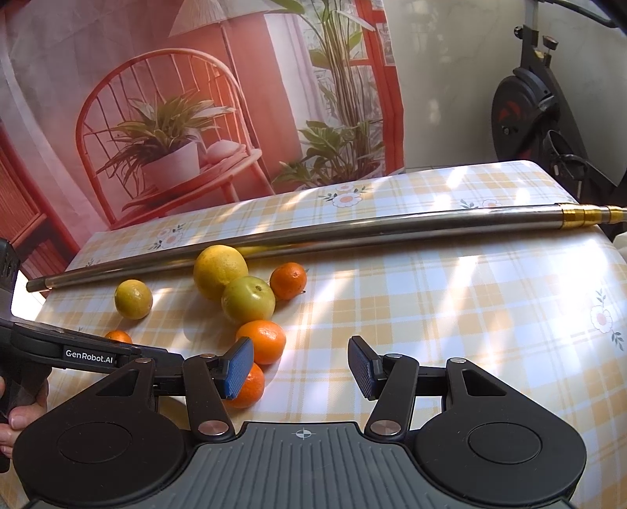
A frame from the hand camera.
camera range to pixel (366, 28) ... 59.2 centimetres
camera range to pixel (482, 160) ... 115.2 centimetres
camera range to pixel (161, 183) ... 62.3 centimetres
